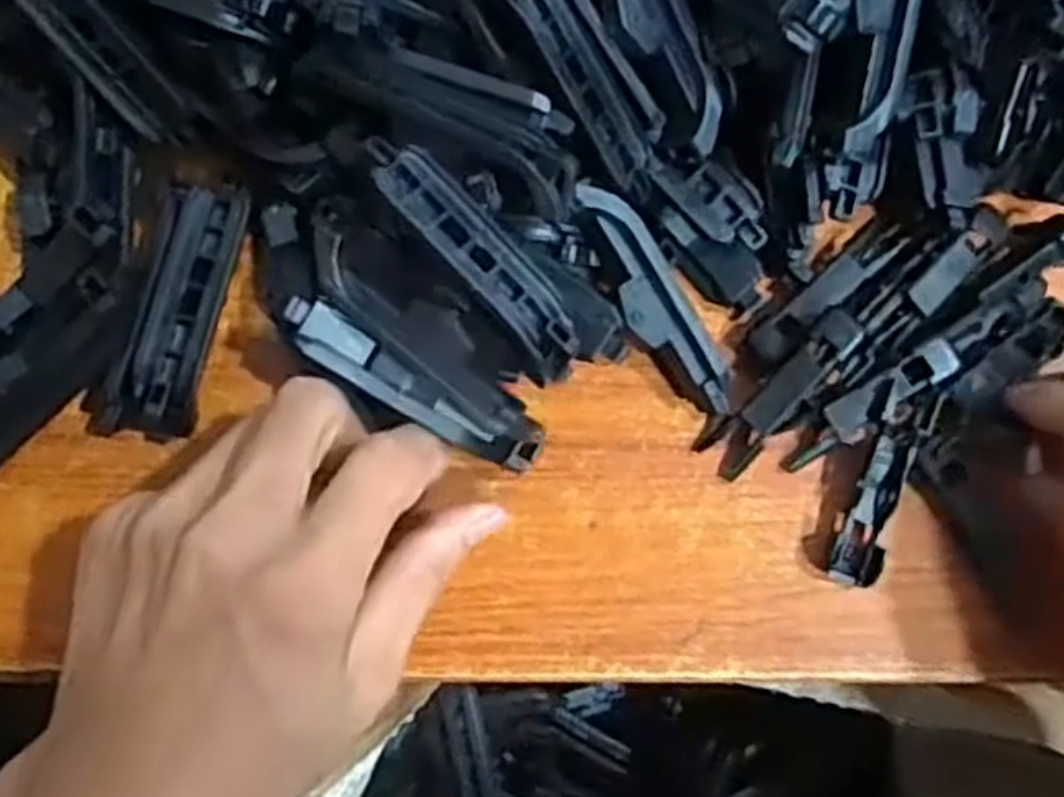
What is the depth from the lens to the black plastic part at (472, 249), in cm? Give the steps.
Edge pixels: (381, 146), (570, 366)
Physical span across the line of sight ≈ 7.3 cm
Span in the image = sqrt((570 - 381)^2 + (366 - 146)^2) = 290 px
Focal length ≈ 1050 px
Depth = focal length * physical span / span in the image = 1050 * 7.3 / 290 = 26.4 cm
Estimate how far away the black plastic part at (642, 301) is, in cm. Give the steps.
Edge pixels: (582, 183), (720, 417)
Physical span across the line of sight ≈ 7.3 cm
Span in the image = sqrt((720 - 582)^2 + (417 - 183)^2) = 272 px
Depth = focal length * physical span / span in the image = 1050 * 7.3 / 272 = 28.2 cm
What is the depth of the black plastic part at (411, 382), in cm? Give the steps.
Edge pixels: (281, 315), (538, 453)
Physical span across the line of sight ≈ 7.6 cm
Span in the image = sqrt((538 - 281)^2 + (453 - 315)^2) = 292 px
Depth = focal length * physical span / span in the image = 1050 * 7.6 / 292 = 27.3 cm
